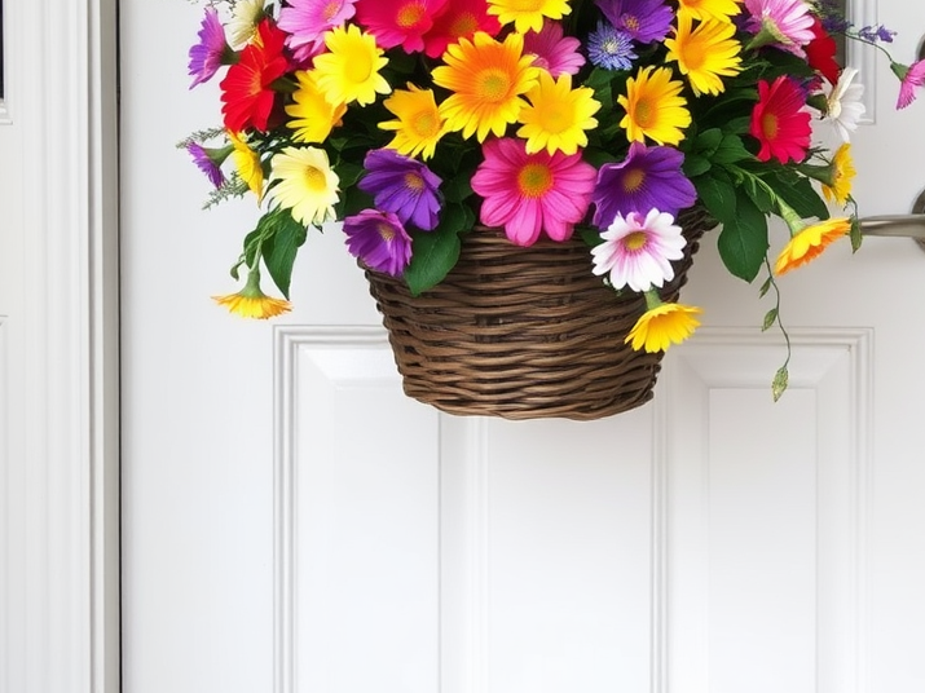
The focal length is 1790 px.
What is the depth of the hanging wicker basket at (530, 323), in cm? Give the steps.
Edge pixels: (370, 291), (644, 299)
Actual size ≈ 20.3 cm
Size in pixels = √((644 - 370)² + (299 - 291)²) = 274 px
Distance from the camera = focal length × actual size / size in pixels = 1790 × 20.3 / 274 = 132.6 cm
